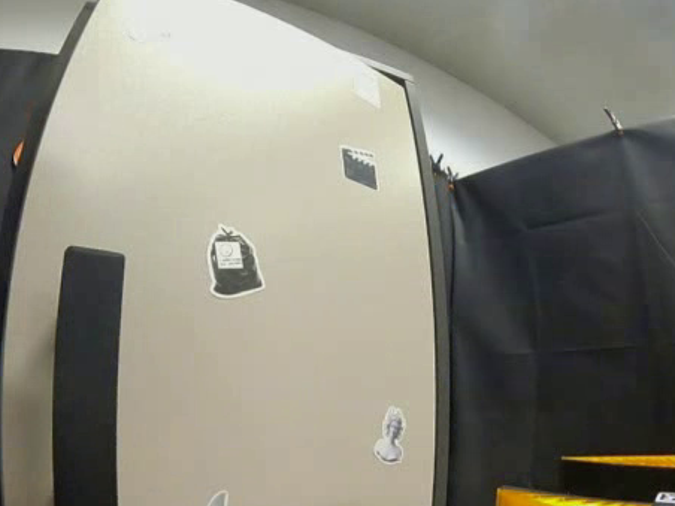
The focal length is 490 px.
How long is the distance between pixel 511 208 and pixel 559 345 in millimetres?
486

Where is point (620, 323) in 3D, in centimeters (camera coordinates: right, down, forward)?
(69.7, 14.2, 101.8)

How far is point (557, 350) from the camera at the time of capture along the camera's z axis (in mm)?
1133

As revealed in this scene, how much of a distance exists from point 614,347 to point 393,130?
2.845 feet

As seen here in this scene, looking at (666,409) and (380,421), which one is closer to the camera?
(380,421)

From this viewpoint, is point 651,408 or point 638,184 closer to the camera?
point 651,408

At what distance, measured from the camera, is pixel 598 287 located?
1100mm

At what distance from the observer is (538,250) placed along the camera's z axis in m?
1.277

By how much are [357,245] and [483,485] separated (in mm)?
1052

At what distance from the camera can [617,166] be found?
116.6 centimetres

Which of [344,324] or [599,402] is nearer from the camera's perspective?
[344,324]

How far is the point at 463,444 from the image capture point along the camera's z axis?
1.179 metres

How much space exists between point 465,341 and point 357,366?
1020mm

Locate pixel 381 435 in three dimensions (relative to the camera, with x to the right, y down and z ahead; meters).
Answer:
(0.041, 0.169, 0.370)

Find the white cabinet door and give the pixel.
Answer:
(266, 394)

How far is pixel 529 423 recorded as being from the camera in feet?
3.661

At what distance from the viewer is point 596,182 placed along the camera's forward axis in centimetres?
118.1

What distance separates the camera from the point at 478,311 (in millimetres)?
1342
